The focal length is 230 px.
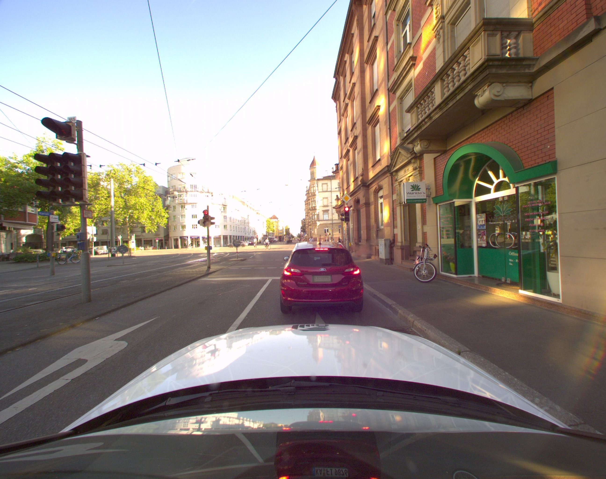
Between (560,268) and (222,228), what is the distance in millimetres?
69993

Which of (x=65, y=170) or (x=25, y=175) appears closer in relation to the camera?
(x=65, y=170)

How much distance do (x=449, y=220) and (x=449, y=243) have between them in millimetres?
741

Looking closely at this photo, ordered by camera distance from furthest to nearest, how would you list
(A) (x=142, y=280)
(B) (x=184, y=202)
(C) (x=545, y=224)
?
(B) (x=184, y=202), (A) (x=142, y=280), (C) (x=545, y=224)

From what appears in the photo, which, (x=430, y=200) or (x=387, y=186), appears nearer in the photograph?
(x=430, y=200)

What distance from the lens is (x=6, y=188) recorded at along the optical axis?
19.6 meters

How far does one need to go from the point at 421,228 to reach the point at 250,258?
530 inches

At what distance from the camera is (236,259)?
16459 millimetres

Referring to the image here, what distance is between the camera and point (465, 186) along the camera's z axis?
6605 mm

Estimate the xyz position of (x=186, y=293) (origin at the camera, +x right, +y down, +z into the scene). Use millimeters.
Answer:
(-3470, 1573, 6506)

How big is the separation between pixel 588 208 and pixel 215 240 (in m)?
72.5

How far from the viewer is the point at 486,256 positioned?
6279 millimetres

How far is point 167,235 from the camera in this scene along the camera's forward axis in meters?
70.9

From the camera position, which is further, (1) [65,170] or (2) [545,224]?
(1) [65,170]

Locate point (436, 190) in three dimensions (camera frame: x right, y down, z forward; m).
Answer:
(4.23, -1.54, 7.40)

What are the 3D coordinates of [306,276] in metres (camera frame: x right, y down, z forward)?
(-0.01, 0.72, 4.31)

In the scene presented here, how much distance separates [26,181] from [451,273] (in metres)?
35.5

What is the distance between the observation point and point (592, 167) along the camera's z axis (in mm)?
3453

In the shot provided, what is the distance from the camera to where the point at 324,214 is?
2496 inches

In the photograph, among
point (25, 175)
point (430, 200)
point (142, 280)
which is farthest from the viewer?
point (25, 175)

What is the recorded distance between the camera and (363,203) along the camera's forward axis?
48.1ft

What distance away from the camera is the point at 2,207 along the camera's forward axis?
1972cm

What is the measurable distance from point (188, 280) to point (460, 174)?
951cm
